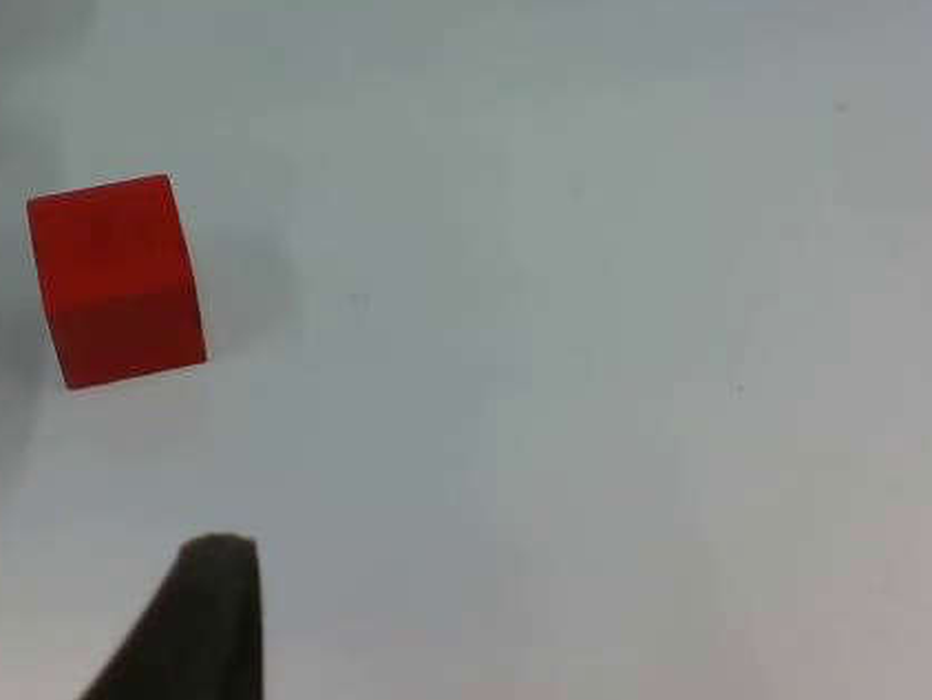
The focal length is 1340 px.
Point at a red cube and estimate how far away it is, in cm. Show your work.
Pixel: (118, 279)
Edge pixels: (98, 187), (136, 375)
Apparent size = sqrt((136 - 98)^2 + (375 - 187)^2) = 192 px
True size ≈ 6.6 cm
Depth = focal length * true size / apparent size = 1340 * 6.6 / 192 = 46.1 cm
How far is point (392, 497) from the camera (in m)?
0.43
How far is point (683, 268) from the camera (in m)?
0.49
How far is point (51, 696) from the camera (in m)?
0.39
